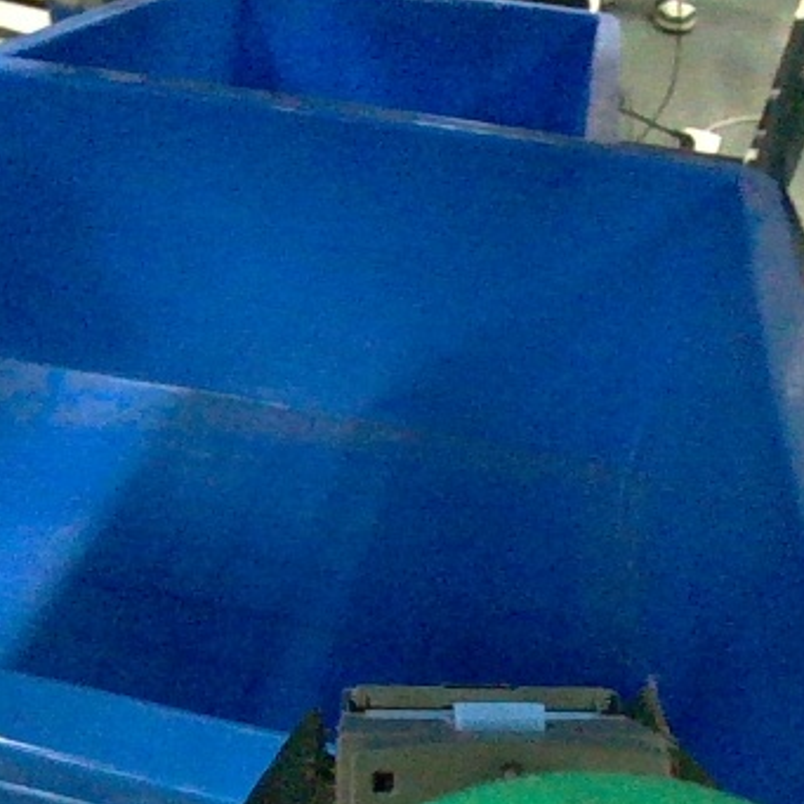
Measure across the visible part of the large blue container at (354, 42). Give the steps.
True size ≈ 35.5 cm
Edges: (101, 8), (618, 79)
Apparent size = √((618 - 101)² + (79 - 8)²) = 522 px
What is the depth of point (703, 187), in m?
0.417
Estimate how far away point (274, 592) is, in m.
0.443
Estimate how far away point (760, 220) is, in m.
0.379
